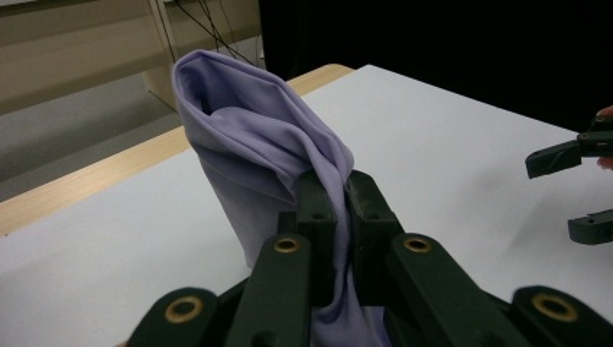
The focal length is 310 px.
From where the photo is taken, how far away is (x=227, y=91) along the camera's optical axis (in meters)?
0.124

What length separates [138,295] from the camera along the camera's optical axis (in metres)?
0.269

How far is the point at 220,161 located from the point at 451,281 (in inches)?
3.28

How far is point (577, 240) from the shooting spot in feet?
0.712

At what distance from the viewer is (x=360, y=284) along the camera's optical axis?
81 millimetres

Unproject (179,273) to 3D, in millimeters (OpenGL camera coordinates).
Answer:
(-115, -91, -284)

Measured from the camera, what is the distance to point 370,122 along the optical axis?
1.528 ft

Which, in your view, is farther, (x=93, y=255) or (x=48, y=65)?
(x=48, y=65)

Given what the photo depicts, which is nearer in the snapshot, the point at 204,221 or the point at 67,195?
the point at 204,221

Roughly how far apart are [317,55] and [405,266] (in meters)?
1.522

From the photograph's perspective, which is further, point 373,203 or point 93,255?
point 93,255

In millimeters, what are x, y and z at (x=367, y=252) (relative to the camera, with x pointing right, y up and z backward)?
(16, -20, -79)

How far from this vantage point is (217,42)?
163.9cm

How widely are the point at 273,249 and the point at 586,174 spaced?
44.6 cm

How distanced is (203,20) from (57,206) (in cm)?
142.9

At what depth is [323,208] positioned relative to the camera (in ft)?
0.275

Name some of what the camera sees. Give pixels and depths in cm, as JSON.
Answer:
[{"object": "purple cloth", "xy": [253, 145], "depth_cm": 10.6}]

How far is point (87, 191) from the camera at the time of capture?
401mm
